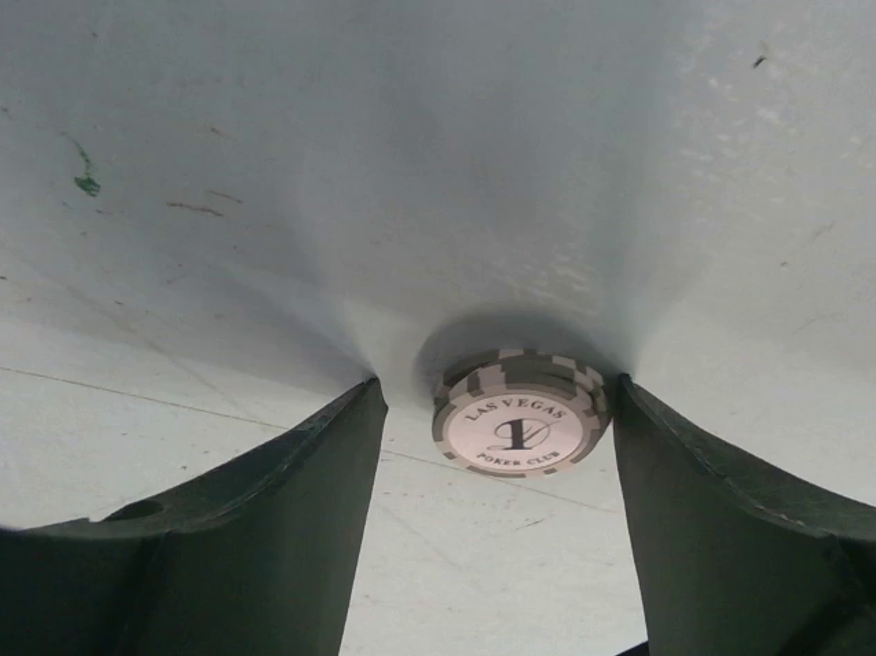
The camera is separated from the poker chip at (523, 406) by 0.133 m.
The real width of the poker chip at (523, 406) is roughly 0.040 m.
